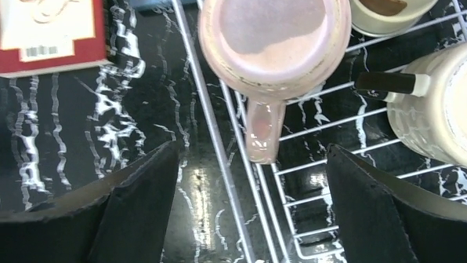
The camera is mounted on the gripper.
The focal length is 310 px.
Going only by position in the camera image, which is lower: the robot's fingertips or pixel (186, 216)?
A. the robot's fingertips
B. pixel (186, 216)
B. pixel (186, 216)
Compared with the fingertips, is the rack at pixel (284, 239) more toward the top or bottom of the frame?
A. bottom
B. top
A. bottom
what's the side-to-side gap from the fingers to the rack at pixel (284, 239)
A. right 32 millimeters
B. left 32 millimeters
A. right 32 millimeters
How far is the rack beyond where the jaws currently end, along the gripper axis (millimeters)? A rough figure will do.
16 millimeters
